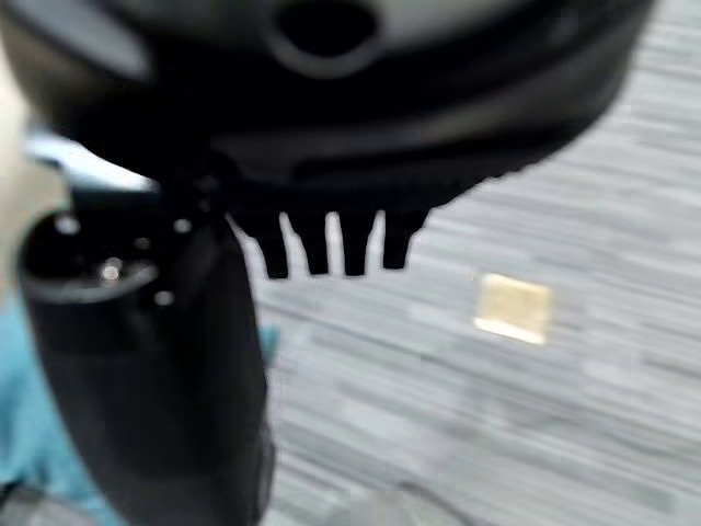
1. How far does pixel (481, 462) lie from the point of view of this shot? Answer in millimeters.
532 mm.
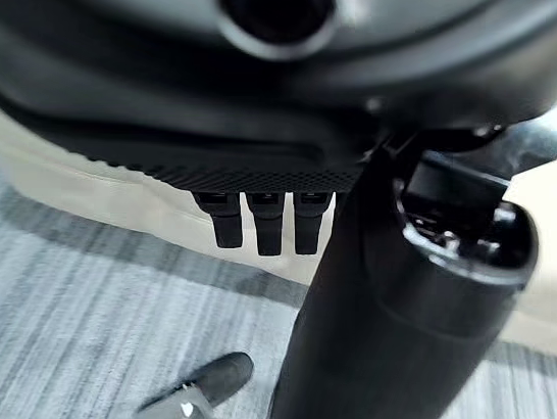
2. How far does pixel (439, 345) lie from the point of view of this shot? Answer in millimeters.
60 mm.
